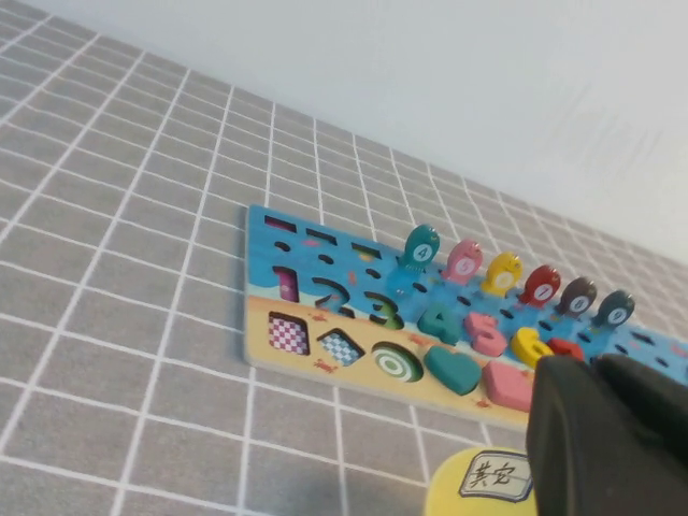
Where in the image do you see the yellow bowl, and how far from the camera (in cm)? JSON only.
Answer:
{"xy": [473, 484], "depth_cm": 29.5}

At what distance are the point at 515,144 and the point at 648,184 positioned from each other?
18.6 cm

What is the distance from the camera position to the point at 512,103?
76.0cm

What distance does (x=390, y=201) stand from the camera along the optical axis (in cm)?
63.0

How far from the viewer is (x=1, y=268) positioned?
332mm

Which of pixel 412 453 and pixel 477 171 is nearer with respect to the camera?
pixel 412 453

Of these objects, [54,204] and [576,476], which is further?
[54,204]

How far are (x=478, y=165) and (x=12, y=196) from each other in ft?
1.800

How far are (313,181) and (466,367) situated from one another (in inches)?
9.93

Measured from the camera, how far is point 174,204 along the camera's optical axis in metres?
0.456

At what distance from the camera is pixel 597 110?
0.772 m

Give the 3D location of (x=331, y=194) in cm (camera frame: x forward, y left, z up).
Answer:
(58.6, 1.3, 6.4)

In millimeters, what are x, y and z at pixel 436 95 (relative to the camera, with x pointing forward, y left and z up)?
(749, -104, 194)

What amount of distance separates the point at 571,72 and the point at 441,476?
0.605 m

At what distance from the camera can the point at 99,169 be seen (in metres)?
0.453

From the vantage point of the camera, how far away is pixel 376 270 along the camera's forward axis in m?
0.488

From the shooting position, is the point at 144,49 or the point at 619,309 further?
the point at 144,49

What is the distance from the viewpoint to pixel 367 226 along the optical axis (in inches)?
21.95
